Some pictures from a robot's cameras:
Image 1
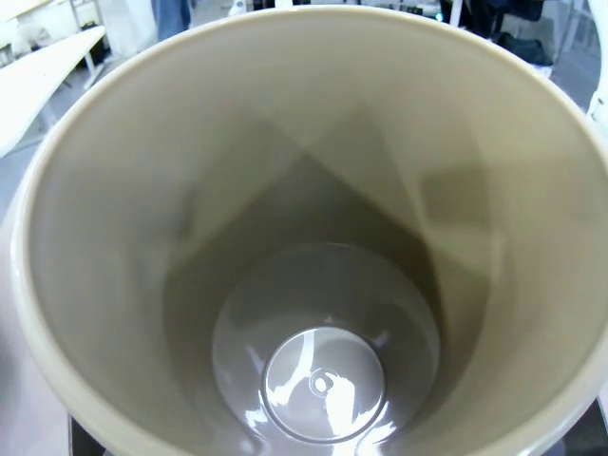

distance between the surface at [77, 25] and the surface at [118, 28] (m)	0.45
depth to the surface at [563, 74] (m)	2.04
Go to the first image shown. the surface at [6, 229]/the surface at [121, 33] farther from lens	surface at [121, 33]
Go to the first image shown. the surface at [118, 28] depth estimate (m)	2.24
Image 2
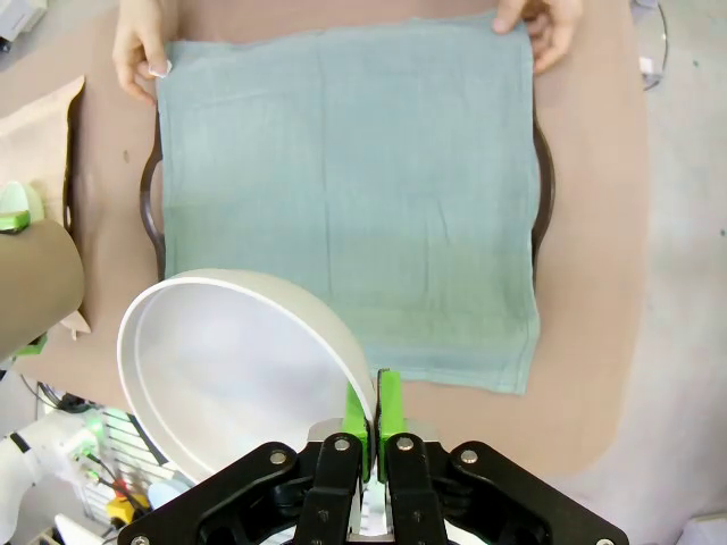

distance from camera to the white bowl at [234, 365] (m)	0.17
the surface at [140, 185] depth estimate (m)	0.43
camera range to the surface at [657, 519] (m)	1.19
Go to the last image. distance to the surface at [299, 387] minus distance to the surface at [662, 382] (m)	-0.95
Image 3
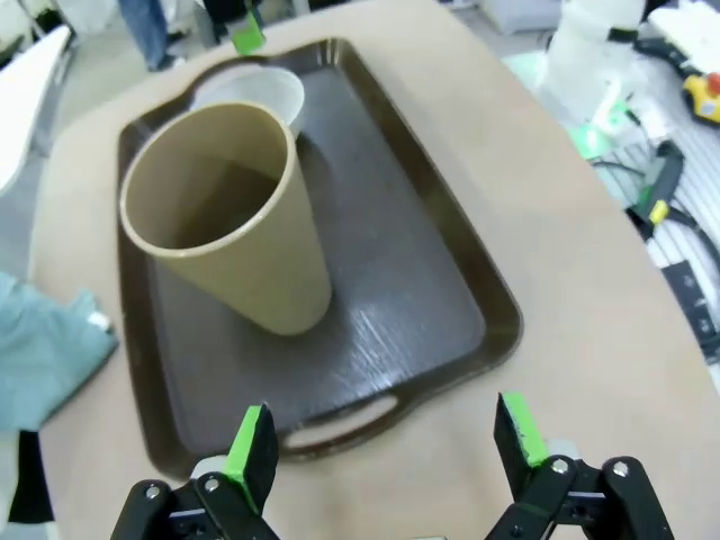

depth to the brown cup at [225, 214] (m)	0.24
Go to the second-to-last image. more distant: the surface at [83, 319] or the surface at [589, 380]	surface at [83, 319]
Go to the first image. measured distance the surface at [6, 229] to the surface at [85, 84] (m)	2.62
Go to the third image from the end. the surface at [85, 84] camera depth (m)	2.14
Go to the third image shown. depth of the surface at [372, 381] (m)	0.28
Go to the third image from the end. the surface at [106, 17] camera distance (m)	2.14
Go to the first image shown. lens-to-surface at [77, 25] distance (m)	2.15
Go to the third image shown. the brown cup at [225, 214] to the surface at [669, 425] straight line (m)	0.36
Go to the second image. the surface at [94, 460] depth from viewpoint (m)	0.71
